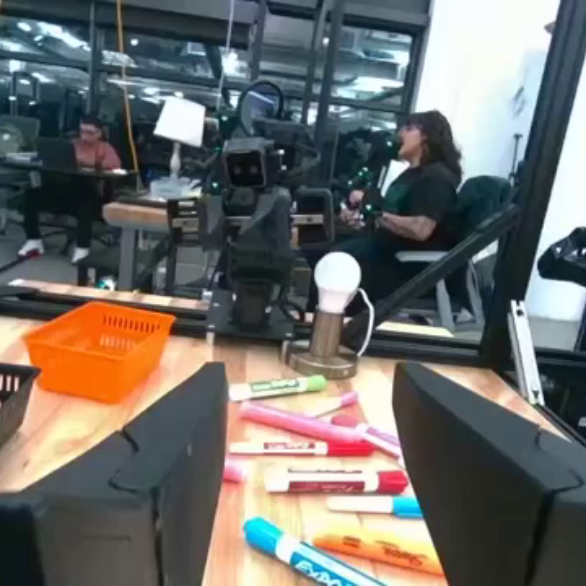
(1) The red marker near 248,448: lateral and vertical shift needed to align the TCP?
Solution: 2.8 centimeters to the left, then 23.5 centimeters down.
(2) Robot, how far forward along the tool axis is the red marker near 248,448 from your fingertips?
Solution: Approximately 30.6 centimeters.
